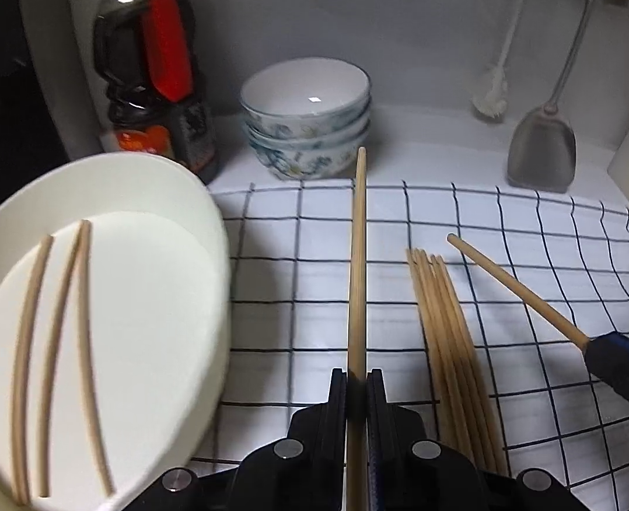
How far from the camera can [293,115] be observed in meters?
0.266

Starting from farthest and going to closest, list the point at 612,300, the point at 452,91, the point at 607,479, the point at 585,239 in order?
1. the point at 452,91
2. the point at 585,239
3. the point at 612,300
4. the point at 607,479

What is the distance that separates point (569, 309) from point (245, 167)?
1.142 feet

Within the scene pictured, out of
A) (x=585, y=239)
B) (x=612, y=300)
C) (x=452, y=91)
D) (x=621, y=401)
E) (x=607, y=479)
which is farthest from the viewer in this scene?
(x=452, y=91)

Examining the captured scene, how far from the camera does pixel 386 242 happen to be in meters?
0.295

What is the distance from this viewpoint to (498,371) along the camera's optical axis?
221mm

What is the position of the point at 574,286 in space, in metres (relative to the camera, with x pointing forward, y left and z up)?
(0.267, -0.238, -0.024)

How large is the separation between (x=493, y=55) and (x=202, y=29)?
314 millimetres

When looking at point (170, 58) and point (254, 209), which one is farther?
point (254, 209)

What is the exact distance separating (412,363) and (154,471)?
0.577 ft

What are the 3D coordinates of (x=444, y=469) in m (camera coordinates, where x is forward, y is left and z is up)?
(0.066, -0.028, -0.048)

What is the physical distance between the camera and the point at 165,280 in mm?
247

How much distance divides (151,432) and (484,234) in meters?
0.306

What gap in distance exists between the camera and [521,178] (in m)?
0.329

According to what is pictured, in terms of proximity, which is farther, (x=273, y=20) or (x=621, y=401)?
(x=273, y=20)

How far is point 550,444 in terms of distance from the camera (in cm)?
18.1

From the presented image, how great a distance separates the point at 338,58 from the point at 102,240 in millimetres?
290

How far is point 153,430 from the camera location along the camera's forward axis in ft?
0.582

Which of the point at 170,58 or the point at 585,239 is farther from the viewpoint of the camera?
the point at 585,239

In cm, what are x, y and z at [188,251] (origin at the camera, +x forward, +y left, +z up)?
(26.3, 9.7, 0.5)

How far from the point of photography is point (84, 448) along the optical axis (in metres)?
0.165

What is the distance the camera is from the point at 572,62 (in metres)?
0.256

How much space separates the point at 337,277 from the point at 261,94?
0.178 m
